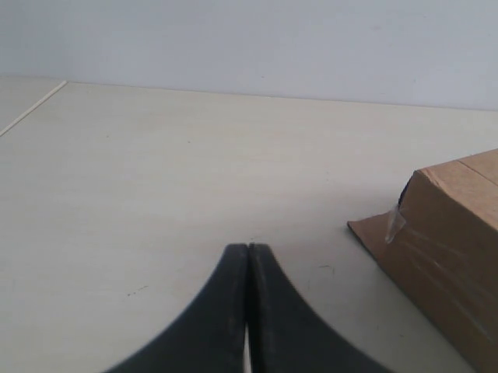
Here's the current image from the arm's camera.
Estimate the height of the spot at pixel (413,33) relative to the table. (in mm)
Its height is 114 mm.
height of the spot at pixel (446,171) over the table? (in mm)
Its height is 104 mm.
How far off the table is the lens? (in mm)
The camera is at 263 mm.
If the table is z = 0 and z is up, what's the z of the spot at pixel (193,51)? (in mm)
It's 69 mm up.
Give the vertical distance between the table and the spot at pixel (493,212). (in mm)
Its height is 104 mm.
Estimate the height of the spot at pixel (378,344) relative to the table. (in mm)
Its height is 0 mm.
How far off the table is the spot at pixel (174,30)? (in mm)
It's 101 mm up.
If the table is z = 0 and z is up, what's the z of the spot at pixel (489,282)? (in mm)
Its height is 70 mm.
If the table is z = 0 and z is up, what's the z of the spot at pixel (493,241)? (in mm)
Its height is 96 mm.
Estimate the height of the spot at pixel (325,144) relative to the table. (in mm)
Its height is 0 mm.
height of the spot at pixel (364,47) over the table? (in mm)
Its height is 90 mm.
